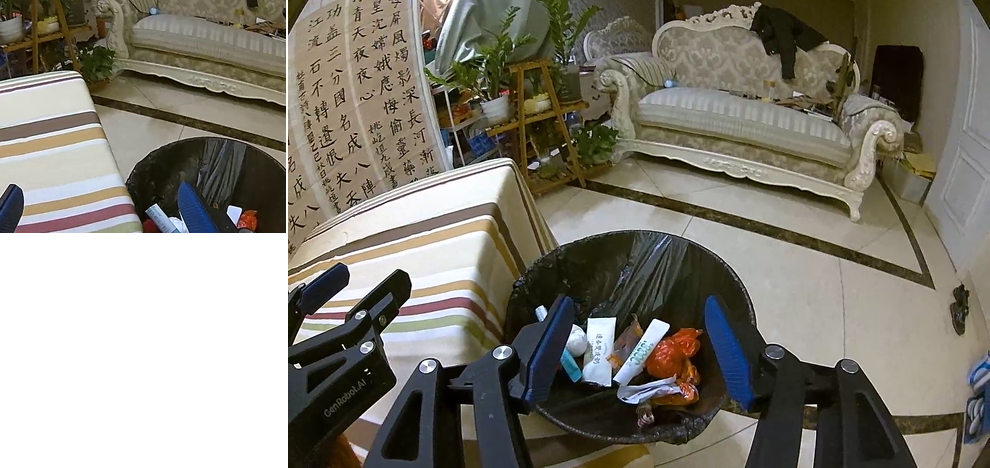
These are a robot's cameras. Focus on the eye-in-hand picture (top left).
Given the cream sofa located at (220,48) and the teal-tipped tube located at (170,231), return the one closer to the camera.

teal-tipped tube

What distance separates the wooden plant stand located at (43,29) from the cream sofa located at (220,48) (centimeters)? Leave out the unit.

106

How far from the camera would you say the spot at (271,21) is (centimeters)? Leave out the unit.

167

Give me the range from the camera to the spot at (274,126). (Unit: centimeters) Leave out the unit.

141

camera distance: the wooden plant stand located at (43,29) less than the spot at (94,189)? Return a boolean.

False

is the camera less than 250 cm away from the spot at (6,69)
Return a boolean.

True

